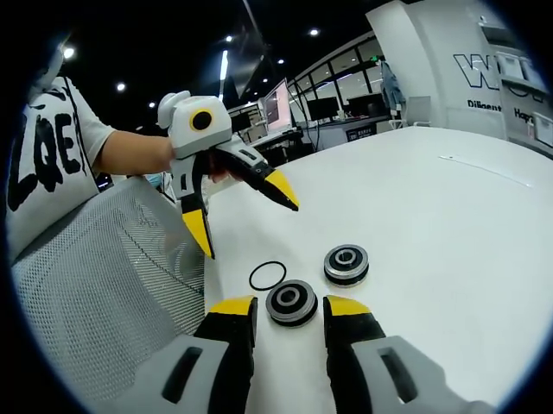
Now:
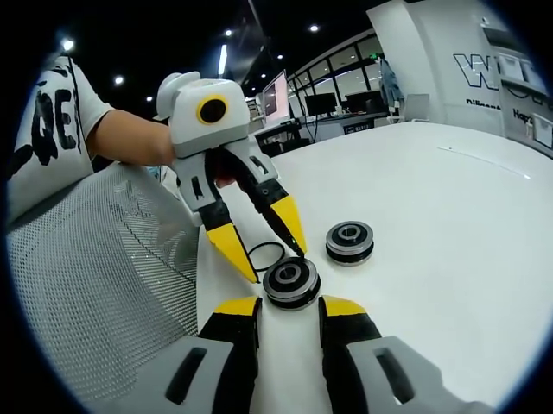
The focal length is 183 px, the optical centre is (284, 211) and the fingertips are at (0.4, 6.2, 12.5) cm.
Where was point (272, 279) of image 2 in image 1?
[274, 301]
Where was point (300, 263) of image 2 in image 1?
[299, 286]
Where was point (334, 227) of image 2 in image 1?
[331, 251]
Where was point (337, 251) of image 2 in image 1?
[334, 275]
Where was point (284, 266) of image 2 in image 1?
[285, 289]
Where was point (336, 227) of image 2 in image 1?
[333, 251]
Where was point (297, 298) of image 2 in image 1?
[296, 318]
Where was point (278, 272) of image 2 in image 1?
[279, 295]
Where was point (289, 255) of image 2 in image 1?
[289, 277]
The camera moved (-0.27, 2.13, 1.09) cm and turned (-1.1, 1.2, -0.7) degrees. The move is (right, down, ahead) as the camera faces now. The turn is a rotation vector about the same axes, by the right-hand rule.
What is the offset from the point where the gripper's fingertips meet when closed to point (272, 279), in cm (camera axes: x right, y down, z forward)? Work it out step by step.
Match in image 1: (274, 301)
Lens distortion: too large to triangulate
Depth by eye ≈ 13.4 cm
Right of the camera ≈ -0.9 cm
Down from the camera ≈ 5.3 cm
From the fingertips = (right, down, depth) − fingertips = (-0.9, 5.3, 13.4) − (0.4, 6.2, 12.5) = (-1.3, -0.9, 0.9) cm
Between the fingers? maybe
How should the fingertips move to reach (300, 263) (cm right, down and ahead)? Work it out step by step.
Match in image 1: (299, 286)
Lens distortion: too large to triangulate
Depth by eye ≈ 14.0 cm
Right of the camera = (x − centre x) × depth ÷ focal length = (300 − 284) × 14.0 ÷ 183 = 1.2 cm
Down from the camera = (y − centre y) × depth ÷ focal length = (263 − 211) × 14.0 ÷ 183 = 4.0 cm
From the fingertips = (right, down, depth) − fingertips = (1.2, 4.0, 14.0) − (0.4, 6.2, 12.5) = (0.8, -2.2, 1.5) cm
Between the fingers? no
